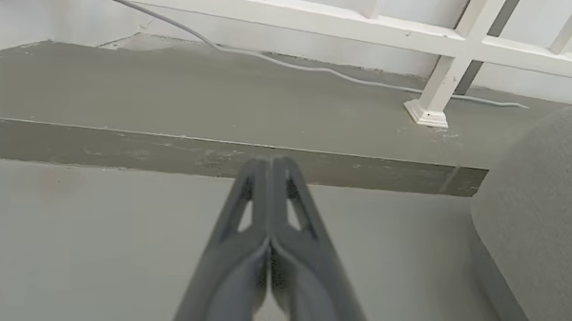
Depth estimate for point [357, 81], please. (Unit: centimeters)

~97.8 centimeters.

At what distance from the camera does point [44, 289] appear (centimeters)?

~53.9 centimeters.

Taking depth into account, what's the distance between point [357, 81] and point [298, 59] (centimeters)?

~13.8 centimeters.

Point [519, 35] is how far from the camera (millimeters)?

~1085 millimeters.

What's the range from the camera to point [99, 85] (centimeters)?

~74.4 centimeters.

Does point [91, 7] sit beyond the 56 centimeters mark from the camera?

Yes.

